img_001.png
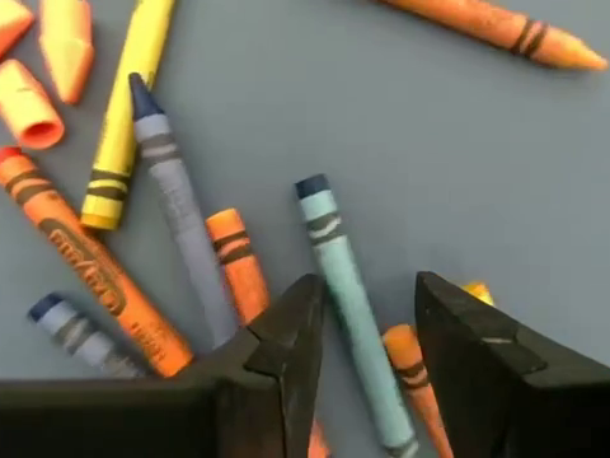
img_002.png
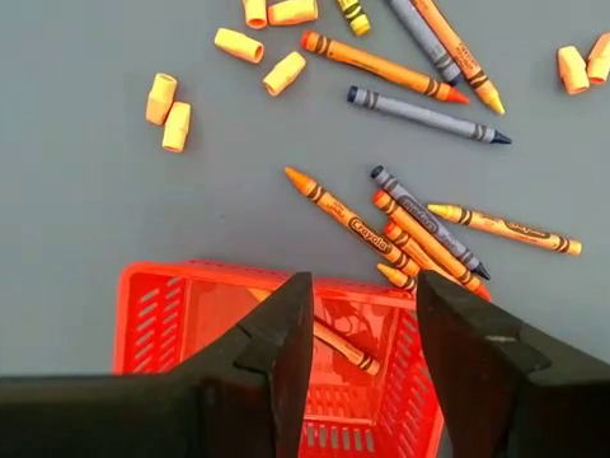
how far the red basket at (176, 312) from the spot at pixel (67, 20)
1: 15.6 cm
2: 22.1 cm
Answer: 1
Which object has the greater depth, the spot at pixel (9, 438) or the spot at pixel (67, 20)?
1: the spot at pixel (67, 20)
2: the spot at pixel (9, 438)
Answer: 1
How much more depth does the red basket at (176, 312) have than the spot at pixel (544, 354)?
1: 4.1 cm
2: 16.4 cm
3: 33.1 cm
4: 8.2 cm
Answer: 2
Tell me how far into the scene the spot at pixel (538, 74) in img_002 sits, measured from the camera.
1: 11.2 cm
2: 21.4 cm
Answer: 2
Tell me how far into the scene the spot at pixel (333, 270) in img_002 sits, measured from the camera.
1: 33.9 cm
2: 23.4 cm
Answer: 2
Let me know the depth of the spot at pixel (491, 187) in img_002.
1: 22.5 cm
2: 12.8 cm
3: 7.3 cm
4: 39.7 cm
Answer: 1
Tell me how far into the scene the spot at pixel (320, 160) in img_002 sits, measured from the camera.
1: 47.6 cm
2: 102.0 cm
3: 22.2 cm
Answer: 3
